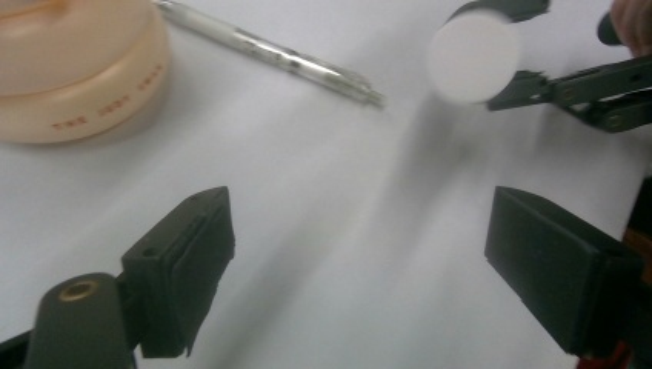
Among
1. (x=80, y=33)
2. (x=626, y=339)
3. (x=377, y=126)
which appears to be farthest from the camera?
(x=377, y=126)

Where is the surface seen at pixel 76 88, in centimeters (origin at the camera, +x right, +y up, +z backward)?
(-10.2, 3.9, -13.4)

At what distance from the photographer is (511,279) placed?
0.087 metres

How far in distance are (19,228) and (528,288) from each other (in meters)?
0.189

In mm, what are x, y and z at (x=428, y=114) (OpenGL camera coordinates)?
(64, 44, -208)

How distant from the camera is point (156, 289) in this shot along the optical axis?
64mm

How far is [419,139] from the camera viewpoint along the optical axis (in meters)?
0.199

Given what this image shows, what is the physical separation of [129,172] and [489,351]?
0.191 m

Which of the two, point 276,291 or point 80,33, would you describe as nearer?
point 80,33

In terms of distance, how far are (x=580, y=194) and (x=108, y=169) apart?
0.869 feet

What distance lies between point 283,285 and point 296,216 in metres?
0.034

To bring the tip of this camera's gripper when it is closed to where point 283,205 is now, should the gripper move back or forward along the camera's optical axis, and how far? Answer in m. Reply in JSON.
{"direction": "forward", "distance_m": 0.053}

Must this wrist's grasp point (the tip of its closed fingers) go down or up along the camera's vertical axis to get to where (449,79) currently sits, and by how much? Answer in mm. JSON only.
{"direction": "up", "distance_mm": 55}

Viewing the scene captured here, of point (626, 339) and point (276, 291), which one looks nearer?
point (626, 339)

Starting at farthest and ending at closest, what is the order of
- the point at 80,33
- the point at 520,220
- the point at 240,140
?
the point at 240,140, the point at 80,33, the point at 520,220

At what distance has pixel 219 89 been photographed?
0.614 ft

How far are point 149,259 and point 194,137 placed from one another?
4.79 inches

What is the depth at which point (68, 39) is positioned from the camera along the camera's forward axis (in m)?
0.116

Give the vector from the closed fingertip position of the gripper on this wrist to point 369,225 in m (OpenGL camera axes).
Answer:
(0.013, -0.013, -0.058)

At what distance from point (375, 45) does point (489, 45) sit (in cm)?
9.9

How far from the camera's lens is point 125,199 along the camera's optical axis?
0.153 meters

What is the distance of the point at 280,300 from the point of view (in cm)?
14.8

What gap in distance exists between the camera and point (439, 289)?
0.164m

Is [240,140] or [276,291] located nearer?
[276,291]

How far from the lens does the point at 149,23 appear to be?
15.5 cm

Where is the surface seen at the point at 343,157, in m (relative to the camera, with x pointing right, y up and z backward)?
(0.010, 0.015, -0.184)

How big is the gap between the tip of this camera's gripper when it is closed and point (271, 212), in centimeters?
6.3
